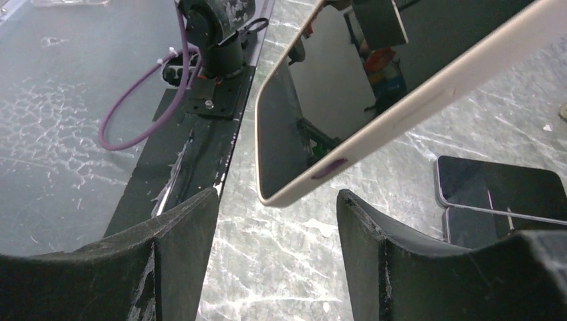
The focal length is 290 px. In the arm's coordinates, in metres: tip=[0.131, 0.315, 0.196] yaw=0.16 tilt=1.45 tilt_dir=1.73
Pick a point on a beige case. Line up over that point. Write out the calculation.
Beige case: pixel (536, 26)
Where the gripper would land: (277, 195)
Error right in the image: about 0.054 m
Error up in the image: about -0.015 m (measured parallel to the ground, though from here the point appears above the landing spot)
Image right, in the arm's axes = (cos(yaw), sin(yaw)) = (cos(0.16), sin(0.16)) = (0.987, 0.159)
Image up, in the arm's axes = (-sin(yaw), cos(yaw)) = (-0.159, 0.987)
Move = error right * image right + error up * image up = 0.054 * (0.987, 0.159) + (-0.015) * (-0.159, 0.987) = (0.056, -0.006) m
New position = tip + move = (0.131, 0.315) + (0.056, -0.006) = (0.187, 0.309) m
Length of the move = sqrt(0.056^2 + (-0.006)^2) = 0.056 m
Already lined up (within 0.02 m)? 0.056 >= 0.02, so no
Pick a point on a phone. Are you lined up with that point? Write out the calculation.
Phone: pixel (514, 190)
Where the gripper would land: (277, 195)
Error right in the image: about 0.277 m
Error up in the image: about 0.092 m
Image right, in the arm's axes = (cos(yaw), sin(yaw)) = (cos(0.16), sin(0.16)) = (0.987, 0.159)
Image up, in the arm's axes = (-sin(yaw), cos(yaw)) = (-0.159, 0.987)
Move = error right * image right + error up * image up = 0.277 * (0.987, 0.159) + 0.092 * (-0.159, 0.987) = (0.259, 0.135) m
New position = tip + move = (0.131, 0.315) + (0.259, 0.135) = (0.390, 0.450) m
Length of the move = sqrt(0.259^2 + 0.135^2) = 0.292 m
Lined up (within 0.02 m)? 0.292 >= 0.02, so no
